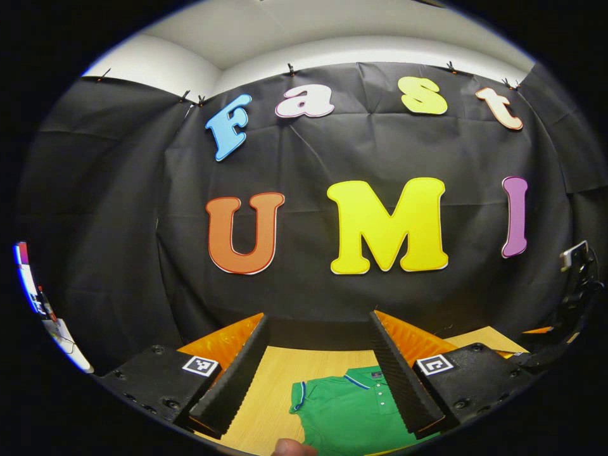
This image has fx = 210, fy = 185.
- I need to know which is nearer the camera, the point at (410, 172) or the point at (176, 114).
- the point at (410, 172)
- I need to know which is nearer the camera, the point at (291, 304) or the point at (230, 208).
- the point at (291, 304)
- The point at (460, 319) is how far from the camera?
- roughly 44.6 centimeters
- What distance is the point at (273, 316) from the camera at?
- roughly 56.7 centimeters
